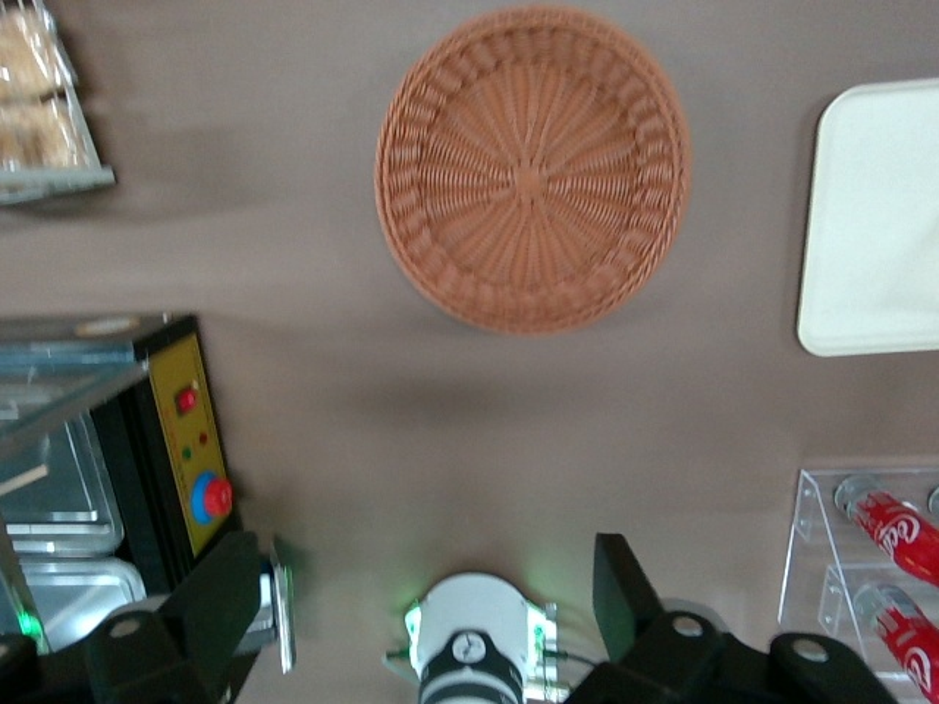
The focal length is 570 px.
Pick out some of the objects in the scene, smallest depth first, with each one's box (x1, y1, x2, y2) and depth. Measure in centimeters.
white wire rack: [0, 0, 116, 205], 54.5 cm
packaged bread: [0, 98, 89, 172], 56.4 cm
round wicker basket: [376, 6, 691, 333], 56.7 cm
black and yellow machine: [91, 315, 239, 593], 57.3 cm
white plastic tray: [798, 79, 939, 356], 58.9 cm
red soda bottle: [854, 585, 939, 704], 59.3 cm
red soda bottle: [835, 475, 939, 587], 59.9 cm
clear plastic container: [0, 414, 123, 556], 60.2 cm
clear plastic container: [22, 559, 147, 651], 63.0 cm
clear plastic container: [779, 468, 939, 704], 70.7 cm

